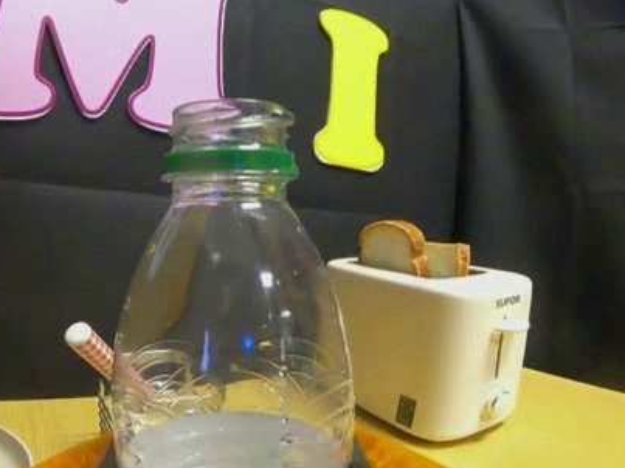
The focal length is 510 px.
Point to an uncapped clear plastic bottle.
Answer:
(231, 330)

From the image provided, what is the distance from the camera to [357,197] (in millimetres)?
790

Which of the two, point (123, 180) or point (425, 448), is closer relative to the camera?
point (425, 448)

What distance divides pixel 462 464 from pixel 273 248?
36.3 cm

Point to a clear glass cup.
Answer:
(152, 380)

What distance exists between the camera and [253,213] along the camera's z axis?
10.9cm

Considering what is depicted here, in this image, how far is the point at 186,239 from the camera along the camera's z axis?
0.11 metres

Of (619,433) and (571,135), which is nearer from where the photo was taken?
(619,433)

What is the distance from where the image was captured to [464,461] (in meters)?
0.37

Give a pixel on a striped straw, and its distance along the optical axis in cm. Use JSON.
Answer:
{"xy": [92, 351], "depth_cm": 23.0}

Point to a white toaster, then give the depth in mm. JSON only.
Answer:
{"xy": [441, 347], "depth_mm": 395}

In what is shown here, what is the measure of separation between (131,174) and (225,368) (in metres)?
0.49

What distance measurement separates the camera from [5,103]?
43.7 cm

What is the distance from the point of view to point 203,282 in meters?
0.10

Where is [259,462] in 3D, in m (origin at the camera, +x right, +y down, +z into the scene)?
(-0.010, 0.056, 0.098)

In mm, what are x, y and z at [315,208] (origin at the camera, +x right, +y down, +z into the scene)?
(5, -42, 728)

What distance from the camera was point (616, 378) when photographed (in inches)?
31.83

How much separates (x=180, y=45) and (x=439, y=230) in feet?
2.02

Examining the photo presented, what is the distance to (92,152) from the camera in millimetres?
506

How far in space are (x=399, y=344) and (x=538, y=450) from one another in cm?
17.9

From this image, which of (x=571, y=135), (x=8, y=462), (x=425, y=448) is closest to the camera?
(x=8, y=462)
